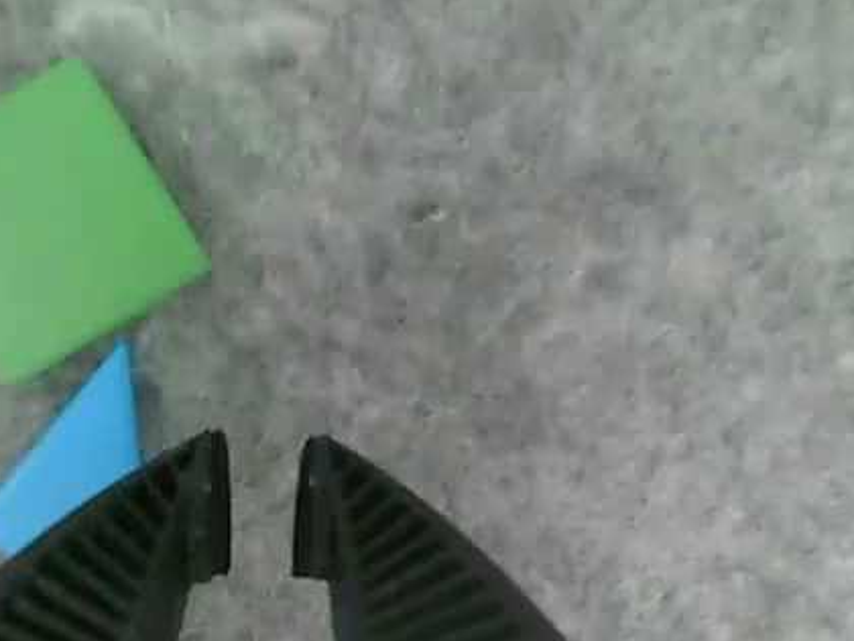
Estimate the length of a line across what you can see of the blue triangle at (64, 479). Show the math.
Actual span ~ 3.0 cm
Opposite edges: (1, 555), (133, 398)
Span in the image = sqrt((133 - 1)**2 + (555 - 398)**2) = 205 px
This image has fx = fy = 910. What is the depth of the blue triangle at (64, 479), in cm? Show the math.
Distance = focal length * actual span / span in the image = 910 * 3.0 / 205 = 13.3 cm
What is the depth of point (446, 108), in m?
0.146
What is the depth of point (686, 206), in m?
0.152
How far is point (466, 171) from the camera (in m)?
0.147
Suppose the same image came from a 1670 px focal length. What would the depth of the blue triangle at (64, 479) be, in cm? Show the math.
Distance = focal length * actual span / span in the image = 1670 * 3.0 / 205 = 24.4 cm
